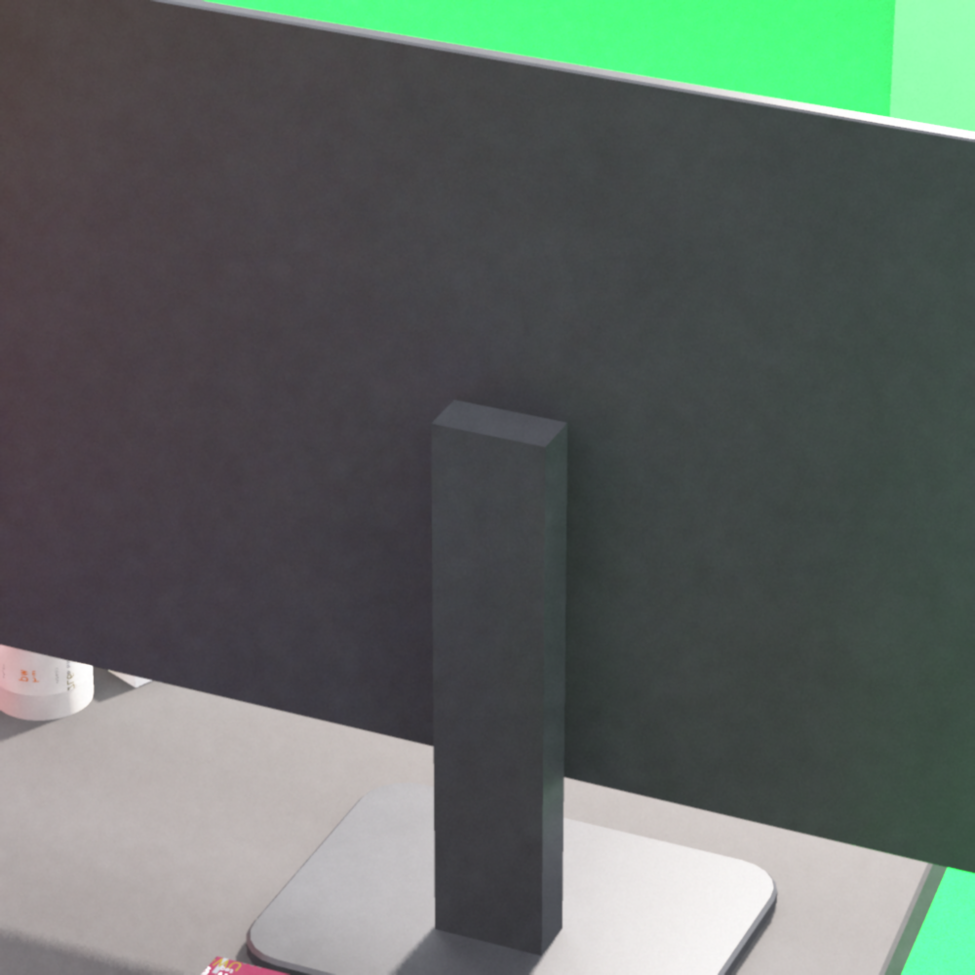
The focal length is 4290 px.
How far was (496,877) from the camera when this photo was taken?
6.556 ft

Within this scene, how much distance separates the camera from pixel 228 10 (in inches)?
73.99

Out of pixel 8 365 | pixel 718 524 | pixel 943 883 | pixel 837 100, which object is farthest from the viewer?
pixel 837 100

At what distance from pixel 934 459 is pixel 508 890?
0.32m

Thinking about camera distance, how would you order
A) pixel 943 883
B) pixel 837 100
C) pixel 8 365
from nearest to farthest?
pixel 8 365
pixel 943 883
pixel 837 100

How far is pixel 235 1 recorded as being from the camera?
188.04 inches

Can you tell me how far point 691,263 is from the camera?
72.37 inches

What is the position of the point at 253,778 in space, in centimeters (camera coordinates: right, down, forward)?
(-11.8, 14.7, 216.2)

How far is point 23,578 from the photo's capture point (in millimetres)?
2071

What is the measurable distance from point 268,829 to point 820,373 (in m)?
0.44

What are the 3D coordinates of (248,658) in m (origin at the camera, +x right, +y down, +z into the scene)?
(-0.114, 0.081, 2.036)

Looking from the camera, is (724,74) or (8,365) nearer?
(8,365)

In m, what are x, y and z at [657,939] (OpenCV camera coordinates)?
(0.080, 0.213, 2.020)

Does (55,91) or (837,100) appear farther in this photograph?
(837,100)

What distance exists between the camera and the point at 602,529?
6.296 feet

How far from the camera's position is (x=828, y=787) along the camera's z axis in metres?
1.93

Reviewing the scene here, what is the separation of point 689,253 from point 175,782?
1.559 feet

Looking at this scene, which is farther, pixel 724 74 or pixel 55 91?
pixel 724 74

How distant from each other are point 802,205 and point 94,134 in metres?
0.34

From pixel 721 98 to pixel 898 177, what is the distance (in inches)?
3.24

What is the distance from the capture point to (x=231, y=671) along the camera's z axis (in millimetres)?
2043

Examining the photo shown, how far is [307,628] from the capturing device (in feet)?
6.60

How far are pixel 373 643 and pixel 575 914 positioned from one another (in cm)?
16.6
